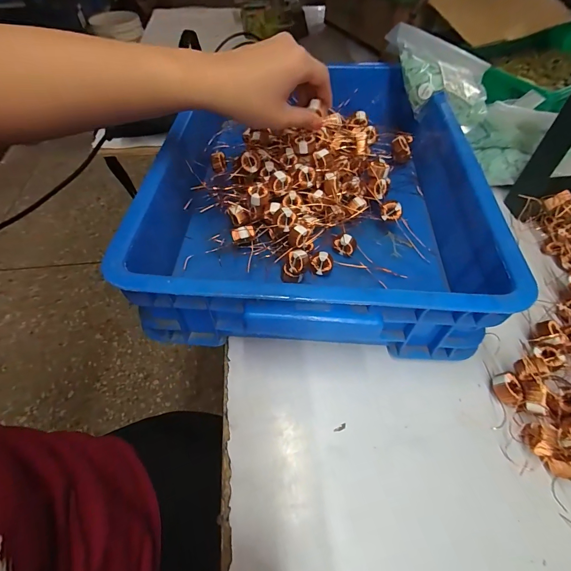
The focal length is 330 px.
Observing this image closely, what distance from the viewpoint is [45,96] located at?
0.810 feet

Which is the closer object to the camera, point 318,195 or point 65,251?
point 318,195

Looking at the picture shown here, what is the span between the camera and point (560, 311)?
1.095 ft

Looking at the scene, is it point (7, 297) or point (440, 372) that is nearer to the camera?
point (440, 372)

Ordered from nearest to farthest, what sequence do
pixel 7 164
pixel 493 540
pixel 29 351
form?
pixel 493 540
pixel 29 351
pixel 7 164

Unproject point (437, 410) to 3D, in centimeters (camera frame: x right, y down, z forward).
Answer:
(13.2, 10.8, 28.4)

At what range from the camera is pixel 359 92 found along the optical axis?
0.509 meters

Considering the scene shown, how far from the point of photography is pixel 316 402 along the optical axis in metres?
0.286

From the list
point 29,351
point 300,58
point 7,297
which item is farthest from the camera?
point 7,297

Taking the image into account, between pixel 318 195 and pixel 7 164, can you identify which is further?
pixel 7 164

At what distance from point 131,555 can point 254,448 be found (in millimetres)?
158

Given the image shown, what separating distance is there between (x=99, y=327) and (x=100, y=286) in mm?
188

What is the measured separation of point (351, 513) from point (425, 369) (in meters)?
0.136

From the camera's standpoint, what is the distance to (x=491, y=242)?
0.281 m

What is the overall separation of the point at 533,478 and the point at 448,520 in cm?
7.7

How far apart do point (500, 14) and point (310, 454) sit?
88.1cm

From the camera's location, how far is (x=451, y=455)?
26.4 centimetres

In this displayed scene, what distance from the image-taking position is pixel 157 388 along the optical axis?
1.022 meters

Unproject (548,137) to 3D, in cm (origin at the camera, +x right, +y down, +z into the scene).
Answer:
(30.5, -17.2, 37.9)

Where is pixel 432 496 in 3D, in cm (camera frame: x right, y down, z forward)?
(11.1, 15.9, 24.7)

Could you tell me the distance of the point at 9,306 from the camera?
3.925ft

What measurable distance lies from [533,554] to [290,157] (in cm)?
40.4

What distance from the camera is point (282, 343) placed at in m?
0.319
